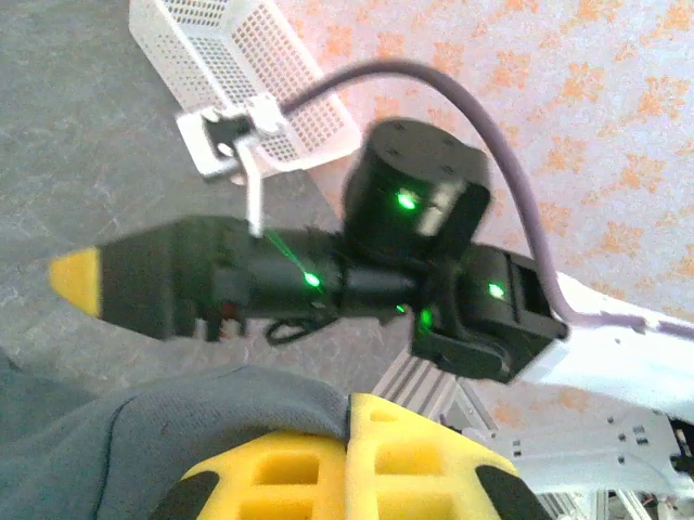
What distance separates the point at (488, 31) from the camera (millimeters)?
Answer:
585 mm.
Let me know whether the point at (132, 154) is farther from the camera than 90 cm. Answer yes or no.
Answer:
No.
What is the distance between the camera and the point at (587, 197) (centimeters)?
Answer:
59.4 cm.
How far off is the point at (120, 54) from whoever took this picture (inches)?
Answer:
22.4 in.
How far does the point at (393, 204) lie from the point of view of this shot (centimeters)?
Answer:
20.4 cm.
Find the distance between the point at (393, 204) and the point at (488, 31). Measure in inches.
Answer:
20.1 in.
